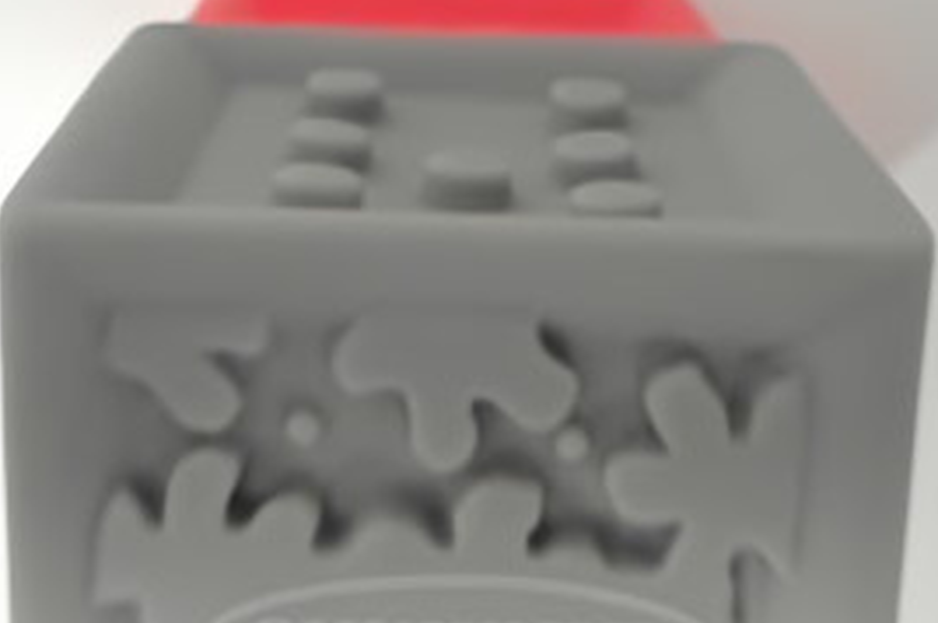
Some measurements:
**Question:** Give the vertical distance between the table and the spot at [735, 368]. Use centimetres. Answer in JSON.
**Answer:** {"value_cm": 10.4}

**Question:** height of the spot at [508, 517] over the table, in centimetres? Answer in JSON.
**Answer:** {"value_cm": 10.5}

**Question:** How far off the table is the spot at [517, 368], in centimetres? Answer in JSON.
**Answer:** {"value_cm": 10.4}

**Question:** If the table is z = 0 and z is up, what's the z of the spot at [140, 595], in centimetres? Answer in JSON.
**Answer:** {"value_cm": 10.5}

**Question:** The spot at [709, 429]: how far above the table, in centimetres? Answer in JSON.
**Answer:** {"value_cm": 10.4}

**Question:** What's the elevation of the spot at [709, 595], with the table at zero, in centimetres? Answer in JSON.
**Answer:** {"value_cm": 10.5}

